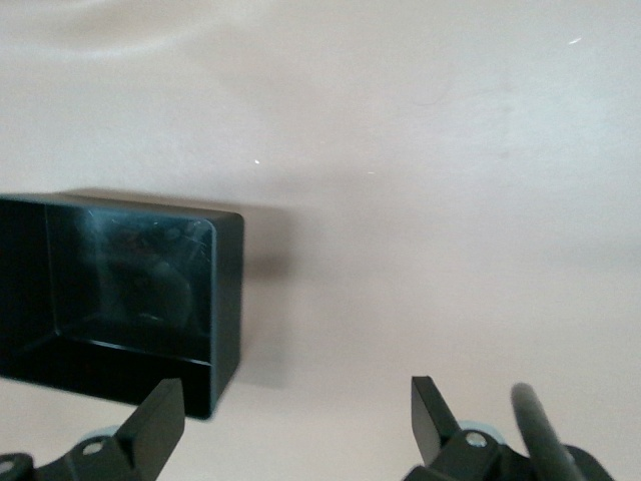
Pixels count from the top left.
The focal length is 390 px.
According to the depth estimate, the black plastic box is 21.3 inches from the camera.
